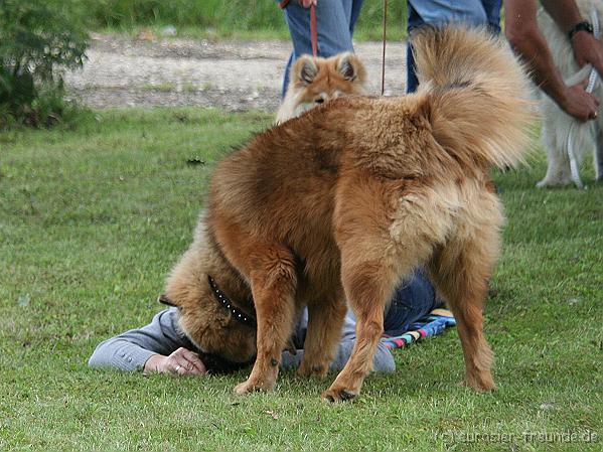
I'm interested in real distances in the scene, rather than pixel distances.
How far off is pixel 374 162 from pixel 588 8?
7.85m

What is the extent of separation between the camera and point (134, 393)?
8805mm

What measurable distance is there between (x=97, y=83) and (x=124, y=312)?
16102 mm

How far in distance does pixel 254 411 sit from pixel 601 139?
9469 mm

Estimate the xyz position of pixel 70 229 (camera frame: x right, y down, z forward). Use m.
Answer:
(-1.64, 0.02, 15.45)

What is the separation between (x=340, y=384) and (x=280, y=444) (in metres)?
1.07

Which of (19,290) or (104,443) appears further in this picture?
(19,290)

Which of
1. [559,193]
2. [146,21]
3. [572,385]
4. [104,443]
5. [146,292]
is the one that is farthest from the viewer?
[146,21]

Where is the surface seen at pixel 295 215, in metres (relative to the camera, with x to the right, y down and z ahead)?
(-0.02, -0.04, 8.66)

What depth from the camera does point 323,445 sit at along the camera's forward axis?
7066 mm

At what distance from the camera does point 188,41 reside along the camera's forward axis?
34.1 metres

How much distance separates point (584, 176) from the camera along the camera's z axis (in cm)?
1788

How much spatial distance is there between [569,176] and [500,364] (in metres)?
7.39

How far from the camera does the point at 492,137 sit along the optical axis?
8.14m

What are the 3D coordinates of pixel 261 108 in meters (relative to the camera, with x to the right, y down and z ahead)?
(-0.46, -1.34, 24.72)

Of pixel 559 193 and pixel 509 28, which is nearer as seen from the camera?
pixel 509 28

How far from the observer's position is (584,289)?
12.3m

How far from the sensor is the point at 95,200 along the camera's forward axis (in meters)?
16.8

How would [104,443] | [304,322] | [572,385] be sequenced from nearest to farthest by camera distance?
[104,443] → [572,385] → [304,322]

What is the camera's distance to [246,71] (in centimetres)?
2937

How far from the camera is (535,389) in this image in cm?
864

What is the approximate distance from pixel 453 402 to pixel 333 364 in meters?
2.06

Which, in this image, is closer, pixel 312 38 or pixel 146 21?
pixel 312 38
